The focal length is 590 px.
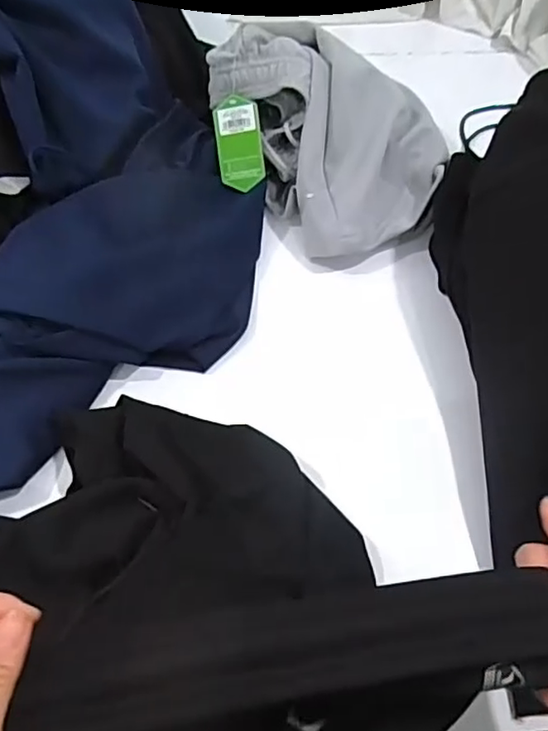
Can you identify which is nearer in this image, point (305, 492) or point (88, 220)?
point (305, 492)

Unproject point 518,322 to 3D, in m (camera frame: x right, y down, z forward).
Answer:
(0.189, -0.033, 0.452)

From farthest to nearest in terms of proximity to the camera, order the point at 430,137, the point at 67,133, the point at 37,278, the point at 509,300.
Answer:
1. the point at 430,137
2. the point at 67,133
3. the point at 37,278
4. the point at 509,300

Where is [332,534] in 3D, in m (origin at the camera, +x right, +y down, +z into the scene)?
(0.045, 0.129, 0.449)

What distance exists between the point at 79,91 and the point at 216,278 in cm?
23.3

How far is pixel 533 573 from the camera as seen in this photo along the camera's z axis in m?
0.351

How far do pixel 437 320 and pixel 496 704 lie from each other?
330 mm

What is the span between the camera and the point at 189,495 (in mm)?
443

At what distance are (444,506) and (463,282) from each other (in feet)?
0.666

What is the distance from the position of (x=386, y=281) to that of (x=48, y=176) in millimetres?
357

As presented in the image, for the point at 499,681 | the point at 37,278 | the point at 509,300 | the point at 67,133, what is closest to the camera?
the point at 499,681

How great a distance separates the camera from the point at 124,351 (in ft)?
1.762

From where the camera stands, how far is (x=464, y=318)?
0.535m

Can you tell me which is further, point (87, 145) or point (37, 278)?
point (87, 145)

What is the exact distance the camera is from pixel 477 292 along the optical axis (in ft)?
1.664

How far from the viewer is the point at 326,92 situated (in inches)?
24.06

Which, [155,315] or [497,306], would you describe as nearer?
[497,306]

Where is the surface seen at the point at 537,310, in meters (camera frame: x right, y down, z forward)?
(0.197, -0.041, 0.437)

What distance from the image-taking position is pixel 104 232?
541mm

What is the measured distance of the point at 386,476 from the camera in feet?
1.638

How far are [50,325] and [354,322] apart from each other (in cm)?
29.0

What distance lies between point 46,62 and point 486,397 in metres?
0.518

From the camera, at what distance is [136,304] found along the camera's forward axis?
53.6 cm
